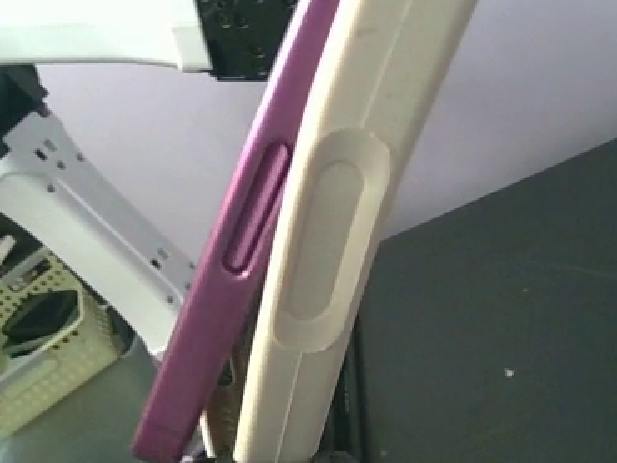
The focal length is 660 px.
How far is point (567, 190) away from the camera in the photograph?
64.9 cm

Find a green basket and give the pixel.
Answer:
(32, 342)

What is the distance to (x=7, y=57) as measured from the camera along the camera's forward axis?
1.086ft

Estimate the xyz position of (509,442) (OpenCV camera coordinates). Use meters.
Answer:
(0.140, 0.148, 0.462)

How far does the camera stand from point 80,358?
0.801 metres

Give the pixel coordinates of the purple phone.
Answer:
(232, 310)

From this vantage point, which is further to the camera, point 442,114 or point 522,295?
point 442,114

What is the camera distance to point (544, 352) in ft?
1.670

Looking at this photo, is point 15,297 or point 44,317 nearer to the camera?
point 44,317

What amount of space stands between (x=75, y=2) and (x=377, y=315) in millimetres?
433

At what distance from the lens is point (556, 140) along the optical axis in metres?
0.721

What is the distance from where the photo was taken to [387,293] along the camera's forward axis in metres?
0.666

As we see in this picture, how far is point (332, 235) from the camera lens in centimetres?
7.9

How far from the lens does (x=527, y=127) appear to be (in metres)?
0.715

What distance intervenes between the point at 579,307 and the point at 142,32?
15.73 inches

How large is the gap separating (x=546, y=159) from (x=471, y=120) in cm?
9.5

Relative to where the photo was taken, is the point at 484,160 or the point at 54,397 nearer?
the point at 484,160

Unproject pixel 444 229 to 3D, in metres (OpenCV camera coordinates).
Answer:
(0.142, -0.002, 0.704)

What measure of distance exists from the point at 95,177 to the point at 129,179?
37.0cm

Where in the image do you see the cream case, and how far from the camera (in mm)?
(356, 242), 80 mm
